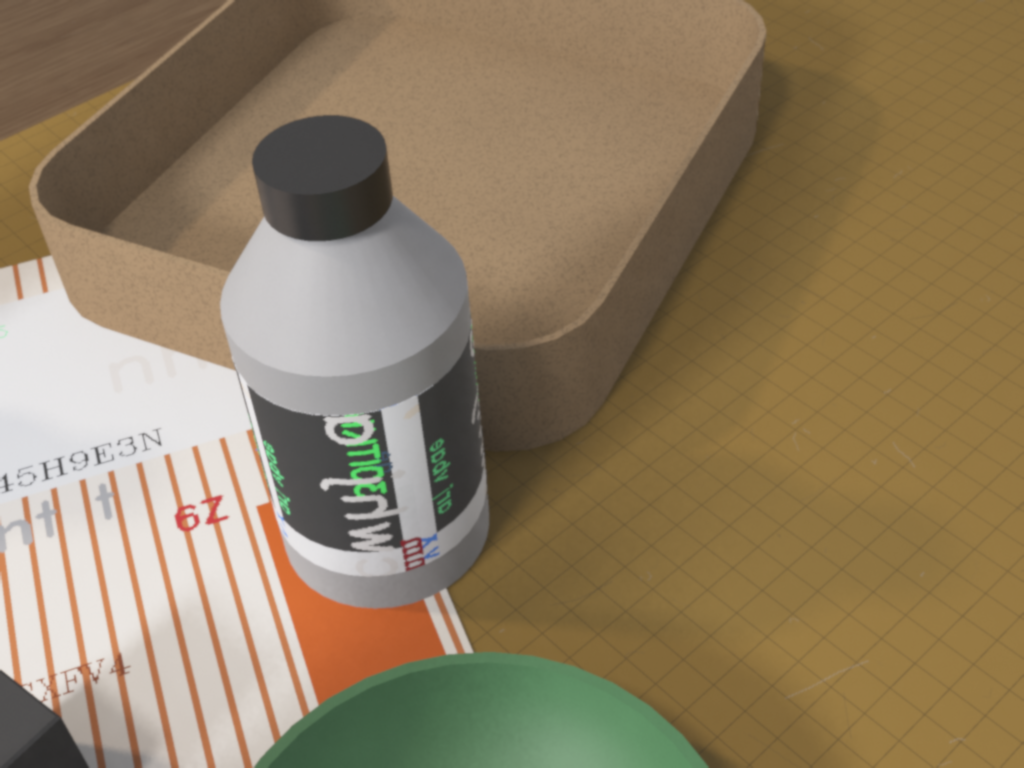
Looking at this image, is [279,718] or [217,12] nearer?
[279,718]

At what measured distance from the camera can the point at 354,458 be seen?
1.047 ft

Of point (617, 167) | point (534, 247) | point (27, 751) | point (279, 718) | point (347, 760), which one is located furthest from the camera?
point (617, 167)

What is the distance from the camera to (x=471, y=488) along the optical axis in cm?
35.4

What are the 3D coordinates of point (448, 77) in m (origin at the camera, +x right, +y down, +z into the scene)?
(-0.026, -0.128, 0.546)

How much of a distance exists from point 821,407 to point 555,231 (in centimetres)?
11.9

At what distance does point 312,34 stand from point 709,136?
214 mm

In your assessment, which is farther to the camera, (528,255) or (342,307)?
(528,255)

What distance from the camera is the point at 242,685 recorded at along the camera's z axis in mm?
349

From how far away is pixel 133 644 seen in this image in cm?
35.9

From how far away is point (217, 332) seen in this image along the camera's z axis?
0.422 meters

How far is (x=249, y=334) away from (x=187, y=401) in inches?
5.06

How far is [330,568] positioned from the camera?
0.355 m

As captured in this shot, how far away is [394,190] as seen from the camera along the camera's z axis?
1.618 feet

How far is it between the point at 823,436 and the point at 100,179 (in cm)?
27.1

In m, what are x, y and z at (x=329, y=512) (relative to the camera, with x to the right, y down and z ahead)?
(-0.047, 0.033, 0.336)

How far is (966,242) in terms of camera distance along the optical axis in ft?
1.521

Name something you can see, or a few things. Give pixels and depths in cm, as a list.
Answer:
- tray (470, 150): 50.9 cm
